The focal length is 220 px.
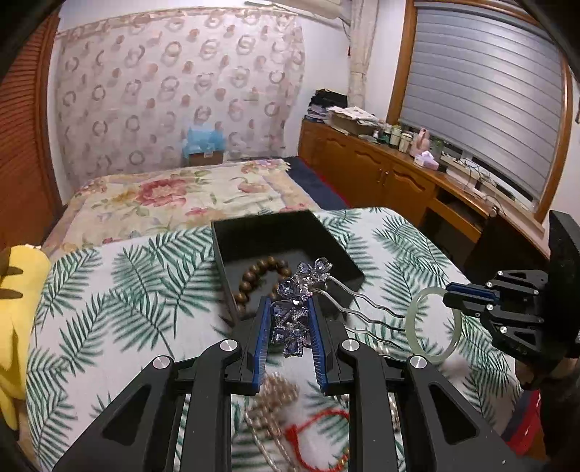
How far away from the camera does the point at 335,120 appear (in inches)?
65.39

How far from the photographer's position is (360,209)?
0.436 meters

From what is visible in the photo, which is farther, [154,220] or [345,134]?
[345,134]

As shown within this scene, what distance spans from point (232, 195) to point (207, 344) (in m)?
0.913

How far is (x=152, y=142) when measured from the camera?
1.499 meters

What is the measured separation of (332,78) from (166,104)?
1.622 metres

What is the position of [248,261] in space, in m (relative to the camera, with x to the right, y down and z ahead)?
(-0.053, 0.018, 0.279)

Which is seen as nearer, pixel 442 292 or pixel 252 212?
pixel 442 292

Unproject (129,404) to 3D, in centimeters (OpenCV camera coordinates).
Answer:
(-5.0, 4.9, 4.2)

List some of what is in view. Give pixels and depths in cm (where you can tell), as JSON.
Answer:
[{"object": "floral bedspread", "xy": [174, 196], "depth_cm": 93.0}, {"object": "shuttered window", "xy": [486, 105]}, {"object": "wooden bead bracelet", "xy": [254, 283]}, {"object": "palm-leaf cloth", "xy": [109, 291], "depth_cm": 20.3}, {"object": "purple crystal hair comb", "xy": [294, 309], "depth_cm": 12.6}, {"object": "yellow plush toy", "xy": [18, 320]}]

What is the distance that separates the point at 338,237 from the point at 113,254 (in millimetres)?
349

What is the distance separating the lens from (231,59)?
1.356 metres

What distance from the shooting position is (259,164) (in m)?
1.329

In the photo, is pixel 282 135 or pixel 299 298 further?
pixel 282 135

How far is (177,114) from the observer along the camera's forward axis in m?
1.479

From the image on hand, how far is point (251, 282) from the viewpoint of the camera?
24.2cm

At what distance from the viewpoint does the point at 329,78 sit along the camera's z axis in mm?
1776

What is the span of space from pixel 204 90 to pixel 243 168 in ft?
3.244
